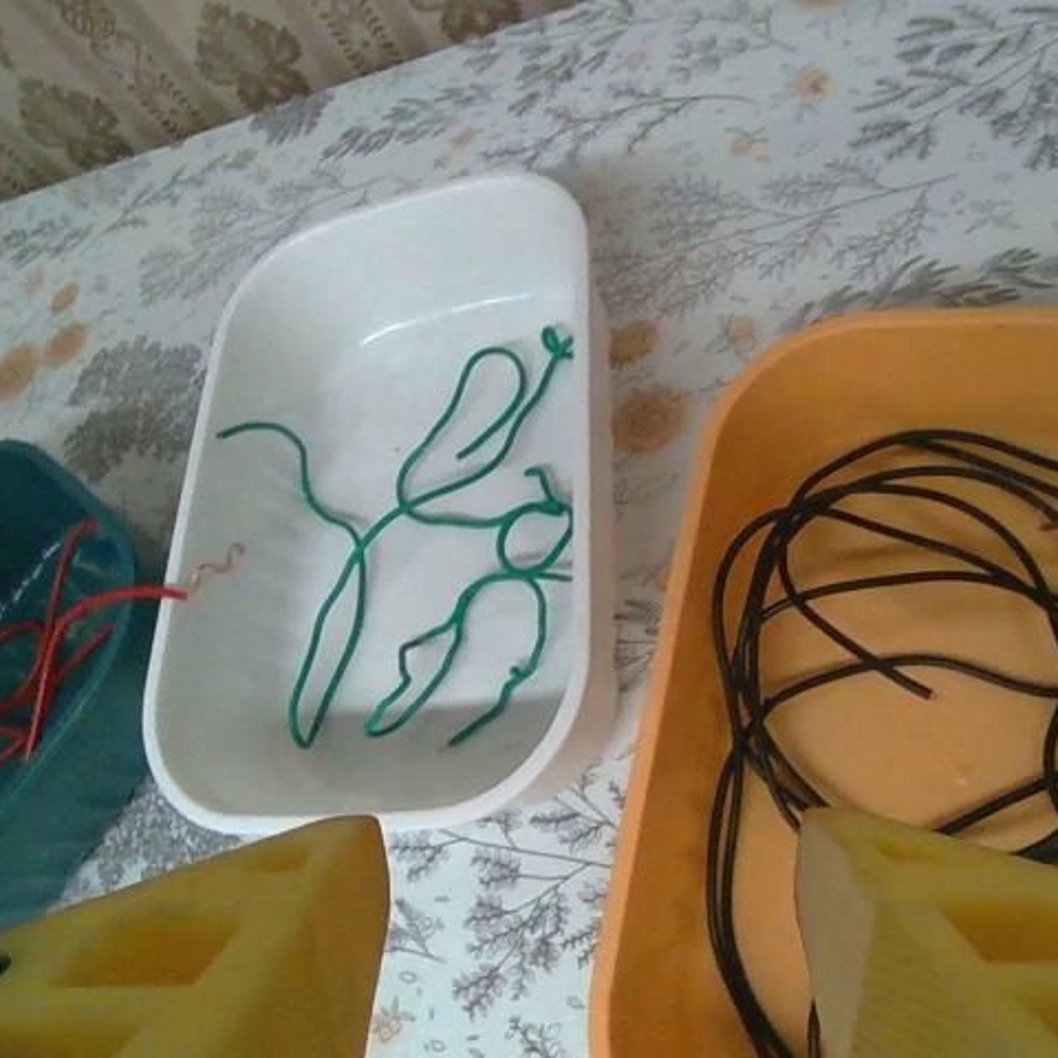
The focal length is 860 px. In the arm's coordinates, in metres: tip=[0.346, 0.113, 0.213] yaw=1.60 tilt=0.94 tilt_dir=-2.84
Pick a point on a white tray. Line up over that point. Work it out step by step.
White tray: pixel (400, 243)
Spot straight below the gripper: (813, 909)
Error right in the image ≈ -0.132 m
Error up in the image ≈ 0.260 m
Image right, in the arm's axes = (cos(yaw), sin(yaw)) = (cos(1.60), sin(1.60)) = (-0.029, 1.000)
Image up, in the arm's axes = (-sin(yaw), cos(yaw)) = (-1.000, -0.029)
Move = error right · image right + error up · image up = -0.132 · (-0.029, 1.000) + 0.260 · (-1.000, -0.029) = (-0.256, -0.140) m
New position = tip + move = (0.346, 0.113) + (-0.256, -0.140) = (0.090, -0.027) m
Length of the move = √((-0.256)² + (-0.140)²) = 0.292 m
Lined up before moving (within 0.02 m)? 0.292 ≥ 0.02, so no
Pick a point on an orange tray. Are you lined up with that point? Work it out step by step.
Orange tray: pixel (973, 331)
Spot straight below the gripper: (813, 909)
Error right in the image ≈ 0.071 m
Error up in the image ≈ 0.148 m
Image right, in the arm's axes = (cos(yaw), sin(yaw)) = (cos(1.60), sin(1.60)) = (-0.029, 1.000)
Image up, in the arm's axes = (-sin(yaw), cos(yaw)) = (-1.000, -0.029)
Move = error right · image right + error up · image up = 0.071 · (-0.029, 1.000) + 0.148 · (-1.000, -0.029) = (-0.150, 0.067) m
New position = tip + move = (0.346, 0.113) + (-0.150, 0.067) = (0.196, 0.180) m
Length of the move = √((-0.150)² + 0.067²) = 0.164 m
Lined up (within 0.02 m)? 0.164 ≥ 0.02, so no
